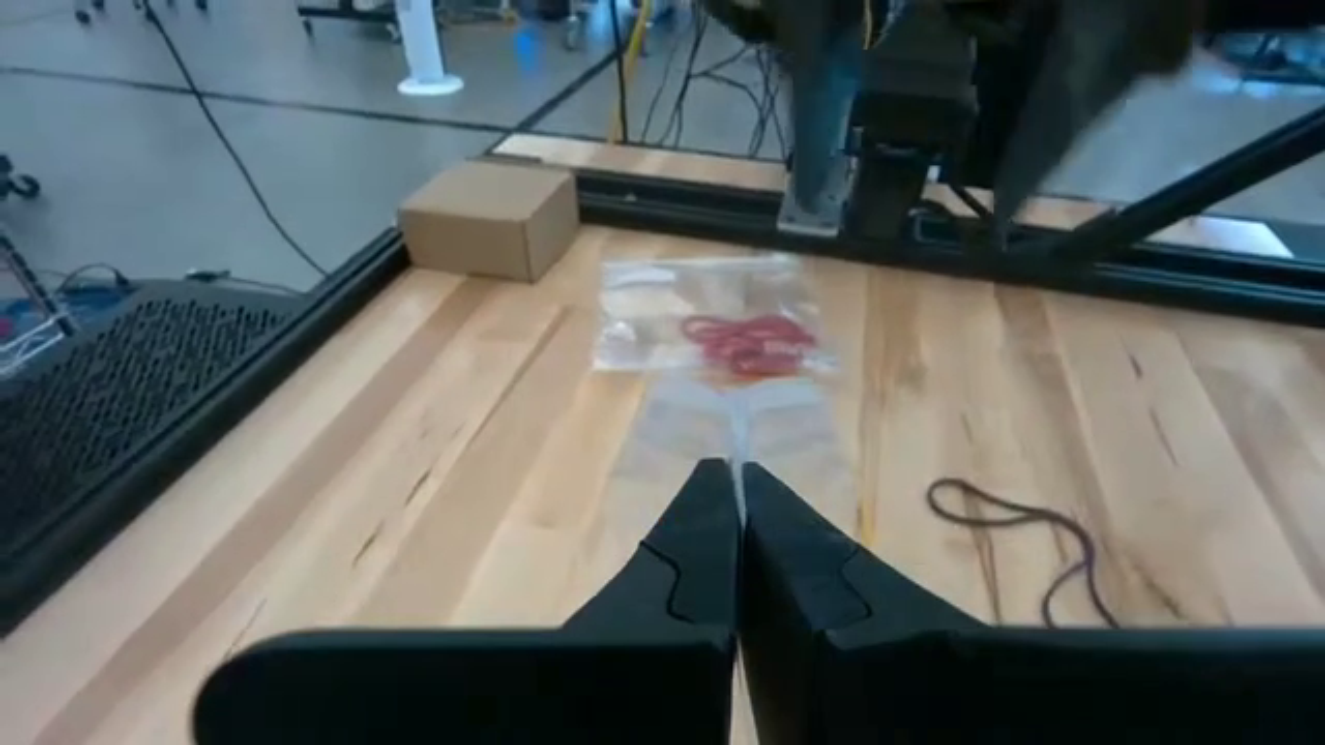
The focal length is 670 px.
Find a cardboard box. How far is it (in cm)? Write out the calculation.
Pixel: (491, 218)
Edges: (403, 206), (578, 228)
Size in pixels = √((578 - 403)² + (228 - 206)²) = 176 px
Physical size ≈ 14.0 cm
Distance = focal length · physical size / size in pixels = 670 · 14.0 / 176 = 53.3 cm
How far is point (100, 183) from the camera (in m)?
2.47
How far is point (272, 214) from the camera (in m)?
2.28
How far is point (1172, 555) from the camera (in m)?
0.34
